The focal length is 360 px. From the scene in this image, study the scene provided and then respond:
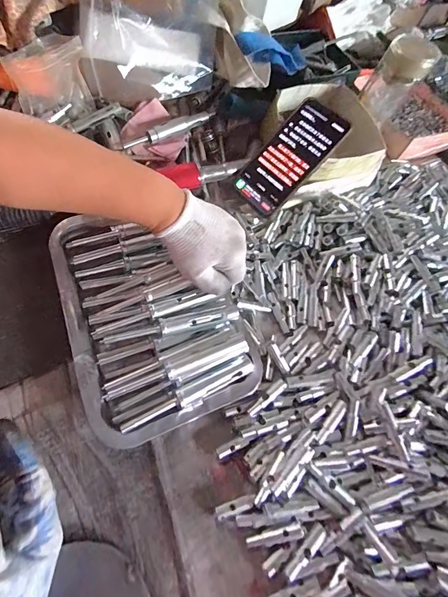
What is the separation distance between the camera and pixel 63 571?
0.341m

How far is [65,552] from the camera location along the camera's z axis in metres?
0.344

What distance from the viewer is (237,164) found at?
49.0 cm

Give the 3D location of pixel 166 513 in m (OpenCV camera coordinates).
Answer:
(-0.057, 0.183, 0.383)

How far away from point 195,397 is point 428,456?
0.243 m

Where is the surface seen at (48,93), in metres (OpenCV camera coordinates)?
(-0.250, -0.292, 0.435)

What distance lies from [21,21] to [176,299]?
396 millimetres

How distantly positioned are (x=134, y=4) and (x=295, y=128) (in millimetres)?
265

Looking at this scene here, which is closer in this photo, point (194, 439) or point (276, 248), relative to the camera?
point (194, 439)

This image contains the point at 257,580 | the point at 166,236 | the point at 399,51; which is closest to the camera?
the point at 166,236

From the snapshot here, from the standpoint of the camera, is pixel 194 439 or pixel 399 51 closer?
pixel 194 439

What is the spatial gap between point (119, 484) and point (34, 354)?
0.500 ft

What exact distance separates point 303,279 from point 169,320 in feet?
0.630

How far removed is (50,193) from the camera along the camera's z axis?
302 mm

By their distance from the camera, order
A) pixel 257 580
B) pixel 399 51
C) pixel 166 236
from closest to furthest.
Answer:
1. pixel 166 236
2. pixel 257 580
3. pixel 399 51

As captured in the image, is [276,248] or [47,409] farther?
[276,248]

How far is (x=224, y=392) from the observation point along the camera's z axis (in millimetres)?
407

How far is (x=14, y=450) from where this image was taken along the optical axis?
284mm

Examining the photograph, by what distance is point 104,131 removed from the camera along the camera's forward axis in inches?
18.04

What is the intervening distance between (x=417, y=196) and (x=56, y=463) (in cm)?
59.7

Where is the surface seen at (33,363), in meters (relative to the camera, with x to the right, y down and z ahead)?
(-0.205, 0.062, 0.390)

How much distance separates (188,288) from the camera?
0.417 m

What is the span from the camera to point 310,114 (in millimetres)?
448
